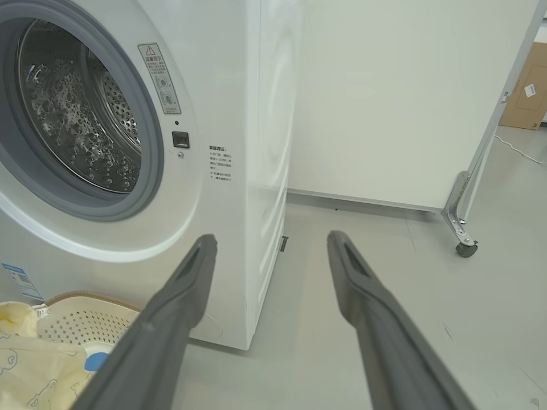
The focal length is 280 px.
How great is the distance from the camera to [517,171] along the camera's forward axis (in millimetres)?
1538

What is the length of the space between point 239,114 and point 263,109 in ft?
0.217

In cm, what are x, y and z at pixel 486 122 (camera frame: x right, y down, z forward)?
(66.0, -25.5, 85.7)

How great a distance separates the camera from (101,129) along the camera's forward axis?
664 mm

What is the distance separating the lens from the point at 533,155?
1.739 metres

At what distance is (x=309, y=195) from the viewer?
1203 mm

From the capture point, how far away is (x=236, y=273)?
47.1cm

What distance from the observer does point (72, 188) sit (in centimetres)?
52.9

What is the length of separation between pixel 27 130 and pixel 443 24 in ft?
3.276

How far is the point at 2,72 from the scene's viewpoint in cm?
43.7

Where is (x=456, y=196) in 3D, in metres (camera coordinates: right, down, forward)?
(0.658, -0.031, 1.005)

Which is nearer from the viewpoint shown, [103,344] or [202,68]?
[202,68]

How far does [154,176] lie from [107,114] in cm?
37.9

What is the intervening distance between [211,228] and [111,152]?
39.0cm

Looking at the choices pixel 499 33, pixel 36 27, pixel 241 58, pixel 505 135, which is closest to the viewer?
pixel 241 58

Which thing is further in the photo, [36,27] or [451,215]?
[451,215]

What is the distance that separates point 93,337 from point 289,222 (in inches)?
26.25

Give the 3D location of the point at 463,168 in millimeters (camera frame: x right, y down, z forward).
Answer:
(651, -125, 953)

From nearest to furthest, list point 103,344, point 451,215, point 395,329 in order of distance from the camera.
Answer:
point 395,329
point 103,344
point 451,215

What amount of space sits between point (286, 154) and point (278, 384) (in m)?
0.504

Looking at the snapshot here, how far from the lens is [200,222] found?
16.77 inches

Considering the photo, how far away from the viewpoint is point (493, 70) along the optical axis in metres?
0.773

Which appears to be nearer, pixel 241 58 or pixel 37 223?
pixel 241 58
